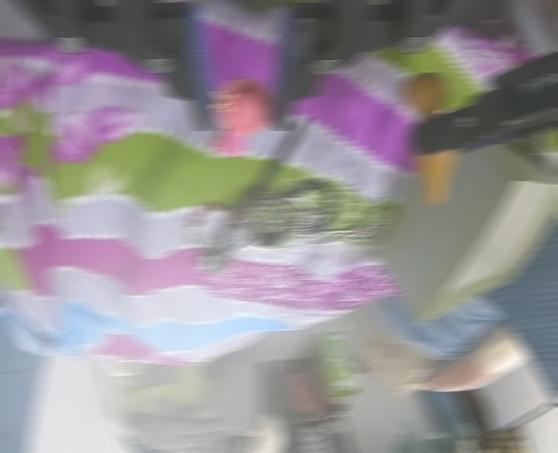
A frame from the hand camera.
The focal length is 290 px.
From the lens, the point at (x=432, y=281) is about 25.5 cm away.
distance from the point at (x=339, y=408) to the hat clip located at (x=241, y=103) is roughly 178.9 cm
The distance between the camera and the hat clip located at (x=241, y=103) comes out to 10.8 cm.
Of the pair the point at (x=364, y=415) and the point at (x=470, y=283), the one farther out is the point at (x=364, y=415).
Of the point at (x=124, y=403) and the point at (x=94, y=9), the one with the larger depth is the point at (x=124, y=403).
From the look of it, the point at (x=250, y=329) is 39.8 cm from the camera.
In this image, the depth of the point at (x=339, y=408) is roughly 144.8 cm.
